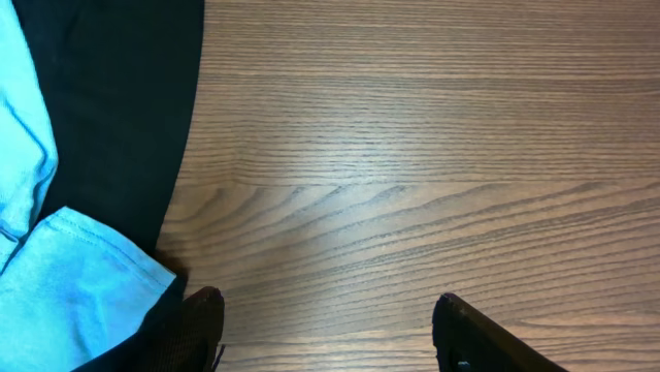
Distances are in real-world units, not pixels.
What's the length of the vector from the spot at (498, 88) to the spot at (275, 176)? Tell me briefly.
I get 0.209m.
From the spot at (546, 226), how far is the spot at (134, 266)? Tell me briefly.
Approximately 0.335m.
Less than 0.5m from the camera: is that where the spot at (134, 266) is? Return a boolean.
true
